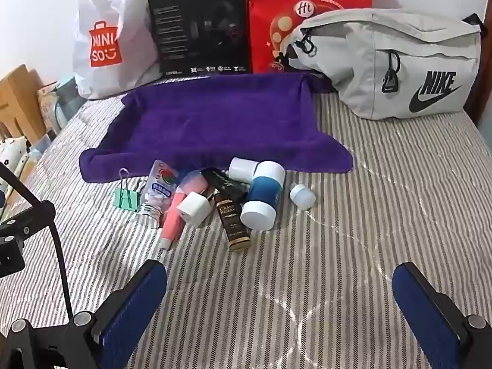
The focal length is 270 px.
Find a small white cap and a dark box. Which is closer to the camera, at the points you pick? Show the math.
Small white cap: pixel (258, 215), depth: about 26.8 cm
Dark box: pixel (199, 14), depth: about 43.1 cm
Compare the depths: 26.8 < 43.1
Closer to the camera: small white cap
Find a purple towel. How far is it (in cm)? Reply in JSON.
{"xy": [201, 123], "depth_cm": 41.3}
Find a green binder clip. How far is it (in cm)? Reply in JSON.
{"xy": [127, 199], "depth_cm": 30.5}
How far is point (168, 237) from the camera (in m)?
0.273
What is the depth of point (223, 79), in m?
0.458
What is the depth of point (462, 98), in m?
0.427
